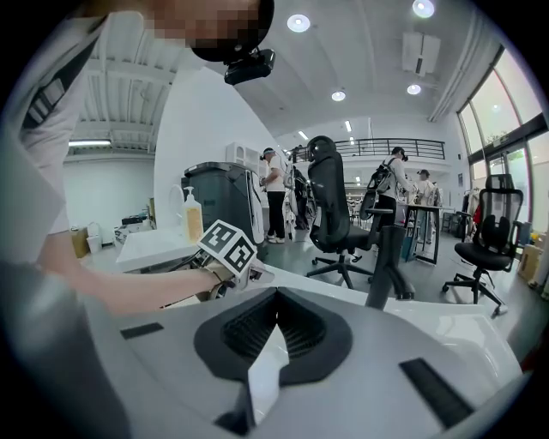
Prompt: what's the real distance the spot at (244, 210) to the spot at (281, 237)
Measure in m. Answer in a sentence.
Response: Going straight from the spot at (244, 210) to the spot at (281, 237) covers 1.21 metres.

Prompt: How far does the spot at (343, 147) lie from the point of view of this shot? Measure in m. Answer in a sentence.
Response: Measured from the camera, the spot at (343, 147) is 5.28 metres away.

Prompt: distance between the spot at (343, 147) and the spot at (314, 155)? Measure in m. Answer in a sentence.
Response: In the real scene, the spot at (343, 147) and the spot at (314, 155) are separated by 6.08 metres, point to point.

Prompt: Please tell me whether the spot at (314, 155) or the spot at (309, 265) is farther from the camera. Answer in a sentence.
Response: Measured from the camera, the farther of the spot at (314, 155) and the spot at (309, 265) is the spot at (309, 265).

